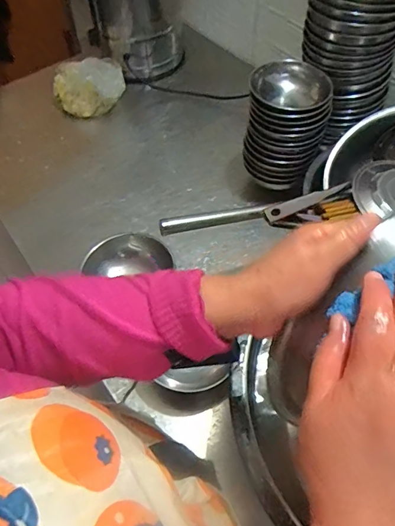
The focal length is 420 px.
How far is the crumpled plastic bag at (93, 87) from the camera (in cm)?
106.6
